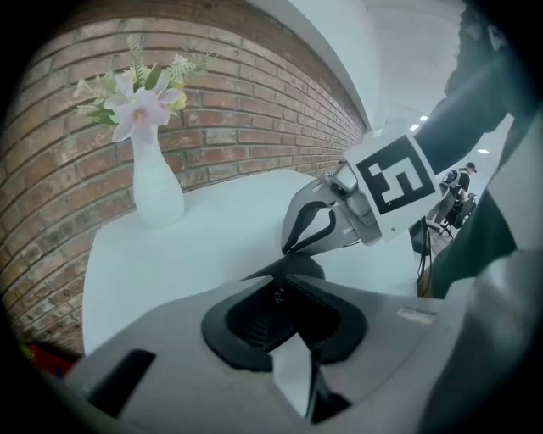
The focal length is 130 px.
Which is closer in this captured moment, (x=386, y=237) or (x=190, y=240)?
(x=386, y=237)

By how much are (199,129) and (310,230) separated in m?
0.42

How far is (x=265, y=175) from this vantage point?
546 mm

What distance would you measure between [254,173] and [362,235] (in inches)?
19.78

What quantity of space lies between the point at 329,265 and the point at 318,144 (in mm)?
930

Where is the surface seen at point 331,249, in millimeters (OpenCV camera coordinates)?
(71, 44, 153)

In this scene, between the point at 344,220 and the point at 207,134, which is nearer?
the point at 344,220

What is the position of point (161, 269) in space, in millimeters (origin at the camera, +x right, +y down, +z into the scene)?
(-174, 84, 148)

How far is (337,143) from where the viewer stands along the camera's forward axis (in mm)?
1110

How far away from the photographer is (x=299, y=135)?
25.84 inches

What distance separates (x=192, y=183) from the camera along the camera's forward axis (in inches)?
14.22

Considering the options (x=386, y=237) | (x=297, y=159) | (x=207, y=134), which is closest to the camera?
(x=386, y=237)

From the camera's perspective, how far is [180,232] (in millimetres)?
216

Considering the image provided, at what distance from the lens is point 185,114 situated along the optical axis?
25.3 cm

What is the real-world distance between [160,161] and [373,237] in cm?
35.5

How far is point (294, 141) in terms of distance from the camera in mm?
652

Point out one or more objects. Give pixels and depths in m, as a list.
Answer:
- case (305, 267): 0.141 m

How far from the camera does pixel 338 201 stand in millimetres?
141
